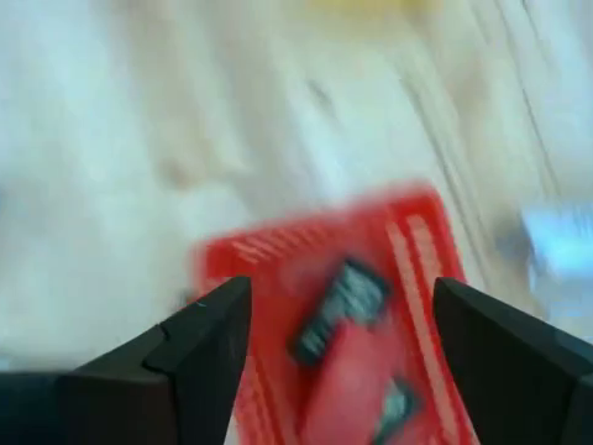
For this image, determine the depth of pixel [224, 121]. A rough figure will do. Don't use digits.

Twenty-three centimetres

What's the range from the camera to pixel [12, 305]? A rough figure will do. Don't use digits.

Twenty-one centimetres

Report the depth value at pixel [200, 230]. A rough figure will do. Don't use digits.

Twenty-two centimetres

